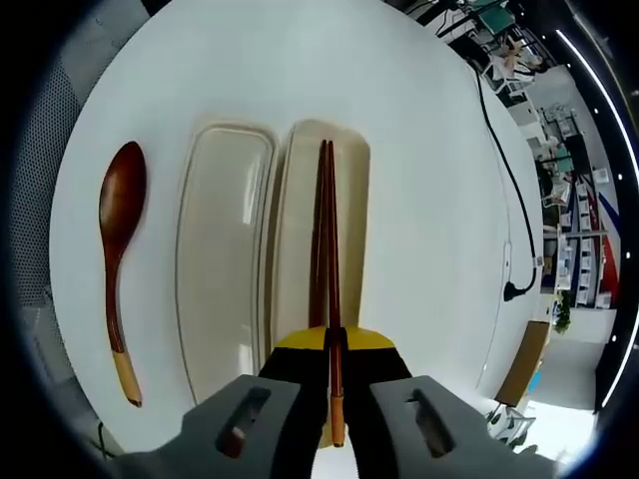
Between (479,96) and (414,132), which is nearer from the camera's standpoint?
(414,132)

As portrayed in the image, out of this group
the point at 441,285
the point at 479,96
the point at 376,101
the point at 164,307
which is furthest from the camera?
the point at 479,96

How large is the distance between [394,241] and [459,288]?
0.395 ft

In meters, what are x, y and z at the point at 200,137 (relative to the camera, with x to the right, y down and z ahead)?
(-0.083, -0.062, 0.106)

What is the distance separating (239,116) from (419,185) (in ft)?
0.53

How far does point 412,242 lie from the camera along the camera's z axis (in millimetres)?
173

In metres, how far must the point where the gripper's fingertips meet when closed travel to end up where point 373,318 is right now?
0.04

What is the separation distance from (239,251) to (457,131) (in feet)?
0.97

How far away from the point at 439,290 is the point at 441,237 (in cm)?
5.5

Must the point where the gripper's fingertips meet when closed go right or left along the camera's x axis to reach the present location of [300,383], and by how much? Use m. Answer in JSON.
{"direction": "left", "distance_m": 0.022}

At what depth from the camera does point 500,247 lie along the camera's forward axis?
10.52 inches

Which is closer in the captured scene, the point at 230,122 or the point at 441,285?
the point at 230,122

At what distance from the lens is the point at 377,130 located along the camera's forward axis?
0.16m

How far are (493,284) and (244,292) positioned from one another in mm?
341

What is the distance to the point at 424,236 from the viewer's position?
180mm

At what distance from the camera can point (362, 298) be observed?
0.490 ft

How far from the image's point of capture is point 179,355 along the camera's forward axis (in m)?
0.09

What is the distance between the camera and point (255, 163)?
12.1 centimetres

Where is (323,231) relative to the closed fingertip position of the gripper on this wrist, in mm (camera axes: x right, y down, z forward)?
(-15, -57, 0)

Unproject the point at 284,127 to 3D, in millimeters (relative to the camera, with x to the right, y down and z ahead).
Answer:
(-32, -74, 131)

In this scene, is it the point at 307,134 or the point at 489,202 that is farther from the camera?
the point at 489,202

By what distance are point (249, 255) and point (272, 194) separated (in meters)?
0.04

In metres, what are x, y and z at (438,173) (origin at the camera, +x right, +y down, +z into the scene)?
(0.115, -0.064, 0.196)

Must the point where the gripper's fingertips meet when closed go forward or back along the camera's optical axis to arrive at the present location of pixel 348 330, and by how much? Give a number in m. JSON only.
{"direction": "back", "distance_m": 0.027}

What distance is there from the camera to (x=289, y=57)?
133 millimetres

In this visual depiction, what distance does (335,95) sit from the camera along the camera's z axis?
0.15m

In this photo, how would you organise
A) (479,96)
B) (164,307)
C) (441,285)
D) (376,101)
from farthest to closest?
(479,96), (441,285), (376,101), (164,307)
